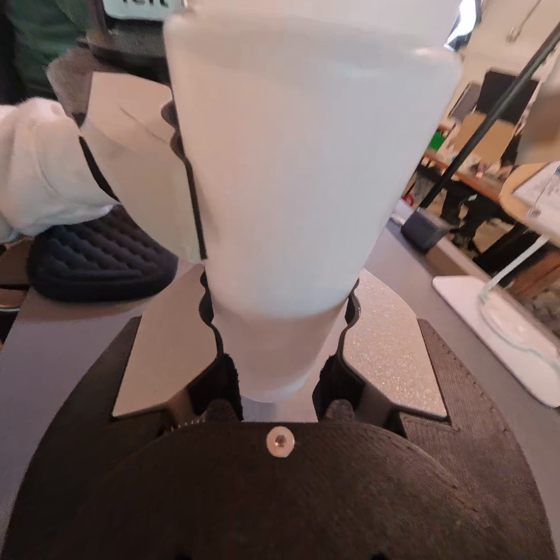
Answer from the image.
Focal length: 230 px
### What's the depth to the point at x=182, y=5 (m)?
0.124 m

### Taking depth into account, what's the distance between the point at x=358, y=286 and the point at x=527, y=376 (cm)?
40.0 cm

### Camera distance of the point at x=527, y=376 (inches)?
12.8 in

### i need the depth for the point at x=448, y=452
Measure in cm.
5.2 cm

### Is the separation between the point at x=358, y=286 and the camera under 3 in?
No

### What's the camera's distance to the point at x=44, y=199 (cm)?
19.7 cm

